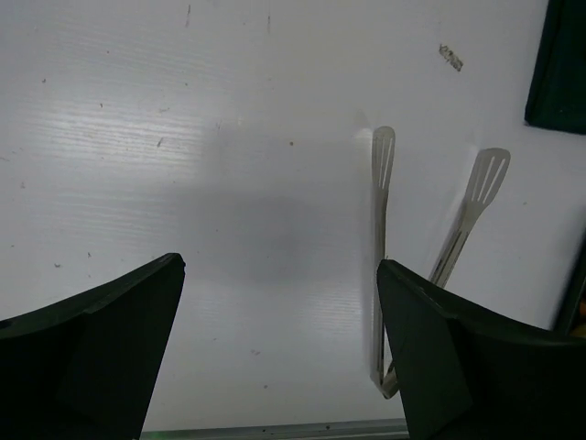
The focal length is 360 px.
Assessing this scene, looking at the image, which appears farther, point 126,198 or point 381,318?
point 381,318

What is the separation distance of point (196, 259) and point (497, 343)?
28.3 cm

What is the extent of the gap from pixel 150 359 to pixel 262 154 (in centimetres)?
22.4

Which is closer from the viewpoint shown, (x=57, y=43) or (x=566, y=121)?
(x=57, y=43)

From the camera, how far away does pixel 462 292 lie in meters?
0.389

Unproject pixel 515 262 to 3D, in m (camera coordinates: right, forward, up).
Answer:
(0.247, 0.397, -0.044)

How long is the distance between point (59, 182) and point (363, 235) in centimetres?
26.6

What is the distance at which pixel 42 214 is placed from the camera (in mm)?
286

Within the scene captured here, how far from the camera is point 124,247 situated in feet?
0.998

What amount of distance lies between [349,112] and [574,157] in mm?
265

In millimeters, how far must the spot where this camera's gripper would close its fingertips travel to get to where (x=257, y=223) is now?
178

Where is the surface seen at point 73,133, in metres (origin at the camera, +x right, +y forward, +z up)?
(-0.172, 0.280, 0.071)

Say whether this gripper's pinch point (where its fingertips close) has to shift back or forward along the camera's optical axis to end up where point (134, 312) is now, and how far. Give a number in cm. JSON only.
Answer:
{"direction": "back", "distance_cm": 4.6}

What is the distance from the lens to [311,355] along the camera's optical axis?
36.3 centimetres

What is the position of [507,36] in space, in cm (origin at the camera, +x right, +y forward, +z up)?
(20.8, 34.4, 18.1)

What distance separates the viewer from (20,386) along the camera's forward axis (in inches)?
2.39

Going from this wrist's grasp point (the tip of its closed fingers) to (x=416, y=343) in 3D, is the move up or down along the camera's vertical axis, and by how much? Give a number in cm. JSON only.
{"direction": "down", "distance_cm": 1.9}

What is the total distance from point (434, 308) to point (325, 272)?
0.844 feet

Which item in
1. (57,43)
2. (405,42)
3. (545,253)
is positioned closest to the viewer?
(57,43)

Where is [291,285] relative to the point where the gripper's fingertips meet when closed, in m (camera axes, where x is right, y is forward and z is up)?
(0.005, 0.194, -0.042)

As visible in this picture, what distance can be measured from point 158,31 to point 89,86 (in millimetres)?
69

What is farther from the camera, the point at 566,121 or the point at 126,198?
the point at 566,121

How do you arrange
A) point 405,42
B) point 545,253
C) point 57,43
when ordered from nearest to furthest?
point 57,43, point 405,42, point 545,253

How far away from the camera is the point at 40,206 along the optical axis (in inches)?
11.19

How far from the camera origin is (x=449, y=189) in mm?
361

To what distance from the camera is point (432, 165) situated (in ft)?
1.156

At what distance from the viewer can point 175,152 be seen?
0.299 metres
